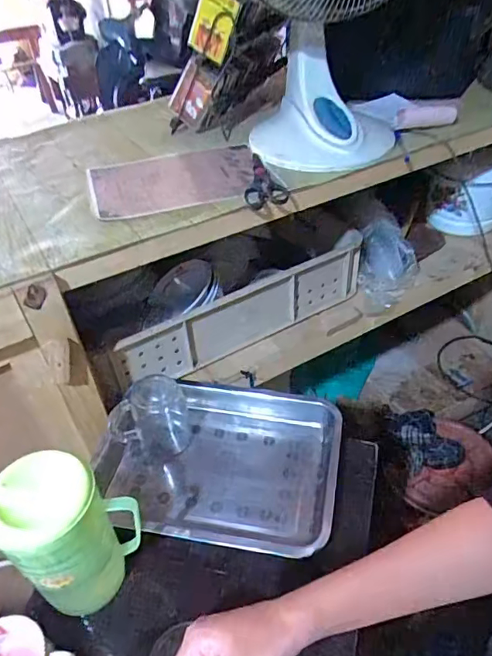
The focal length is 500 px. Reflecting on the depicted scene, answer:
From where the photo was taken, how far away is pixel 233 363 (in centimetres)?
97.1

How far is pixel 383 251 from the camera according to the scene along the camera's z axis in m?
1.115

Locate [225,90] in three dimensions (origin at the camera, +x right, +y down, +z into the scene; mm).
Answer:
(-43, -501, 1053)

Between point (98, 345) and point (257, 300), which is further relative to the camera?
point (257, 300)

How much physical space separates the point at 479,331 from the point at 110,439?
136.4 cm

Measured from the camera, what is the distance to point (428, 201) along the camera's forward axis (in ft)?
4.135

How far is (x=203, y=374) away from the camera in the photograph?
955mm

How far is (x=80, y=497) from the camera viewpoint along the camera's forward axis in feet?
1.704

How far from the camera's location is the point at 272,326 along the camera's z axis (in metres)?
1.017

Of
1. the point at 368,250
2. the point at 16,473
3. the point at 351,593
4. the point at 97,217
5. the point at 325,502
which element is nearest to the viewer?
the point at 351,593

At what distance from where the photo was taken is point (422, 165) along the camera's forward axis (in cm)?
94.8

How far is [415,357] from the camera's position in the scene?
5.473 feet

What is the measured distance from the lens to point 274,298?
0.987 metres

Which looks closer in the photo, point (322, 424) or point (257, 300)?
point (322, 424)

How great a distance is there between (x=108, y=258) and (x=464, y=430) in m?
1.071

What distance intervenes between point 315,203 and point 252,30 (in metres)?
0.527

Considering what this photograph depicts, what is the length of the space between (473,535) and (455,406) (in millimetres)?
1206

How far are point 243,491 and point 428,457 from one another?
672 mm

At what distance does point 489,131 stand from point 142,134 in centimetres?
72.6

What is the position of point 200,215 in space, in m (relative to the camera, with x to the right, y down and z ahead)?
(-0.067, -0.166, 0.735)

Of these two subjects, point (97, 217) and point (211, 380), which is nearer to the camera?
point (97, 217)

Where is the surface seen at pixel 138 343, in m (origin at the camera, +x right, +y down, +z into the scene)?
(-0.184, 0.027, 0.851)

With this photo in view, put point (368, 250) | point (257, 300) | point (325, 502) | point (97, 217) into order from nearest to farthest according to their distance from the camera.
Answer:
1. point (325, 502)
2. point (97, 217)
3. point (257, 300)
4. point (368, 250)
